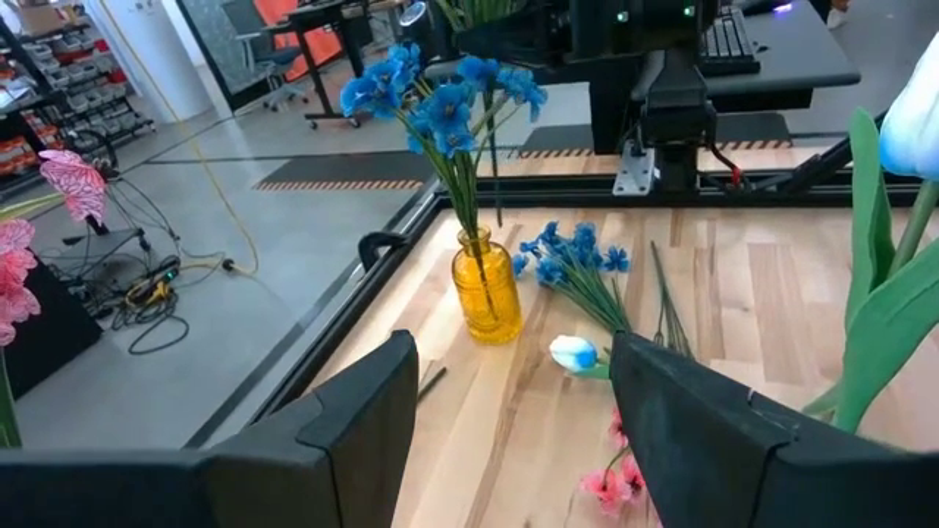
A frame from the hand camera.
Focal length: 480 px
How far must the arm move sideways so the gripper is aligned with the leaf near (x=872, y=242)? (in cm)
Right 12.3 cm.
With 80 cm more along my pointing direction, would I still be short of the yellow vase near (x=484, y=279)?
No.
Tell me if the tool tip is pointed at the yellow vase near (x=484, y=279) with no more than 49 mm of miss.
No.
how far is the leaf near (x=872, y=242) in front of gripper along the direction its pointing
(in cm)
5.5 cm.
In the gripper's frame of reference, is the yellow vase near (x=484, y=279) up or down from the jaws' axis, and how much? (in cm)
Down 12.0 cm.
